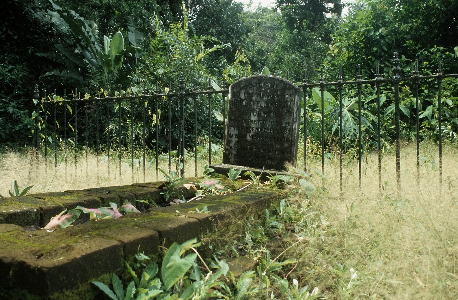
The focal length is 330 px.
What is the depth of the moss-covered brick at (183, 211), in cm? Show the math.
Edge pixels: (149, 209), (215, 222)
Actual size ≈ 36.4 cm
Size in the image = √((215 − 149)² + (222 − 209)²) = 67 px
Depth = focal length × actual size ÷ size in the image = 330 × 36.4 ÷ 67 = 179.3 cm
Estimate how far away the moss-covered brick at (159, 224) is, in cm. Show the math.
Edge pixels: (121, 218), (199, 233)
Actual size ≈ 37.8 cm
Size in the image = √((199 − 121)² + (233 − 218)²) = 79 px
Depth = focal length × actual size ÷ size in the image = 330 × 37.8 ÷ 79 = 157.9 cm
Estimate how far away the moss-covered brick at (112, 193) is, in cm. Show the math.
Edge pixels: (85, 189), (135, 201)
Actual size ≈ 35.6 cm
Size in the image = √((135 − 85)² + (201 − 189)²) = 51 px
Depth = focal length × actual size ÷ size in the image = 330 × 35.6 ÷ 51 = 230.4 cm
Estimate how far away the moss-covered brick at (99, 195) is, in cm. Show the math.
Edge pixels: (64, 191), (119, 199)
Actual size ≈ 36.8 cm
Size in the image = √((119 − 64)² + (199 − 191)²) = 56 px
Depth = focal length × actual size ÷ size in the image = 330 × 36.8 ÷ 56 = 216.9 cm
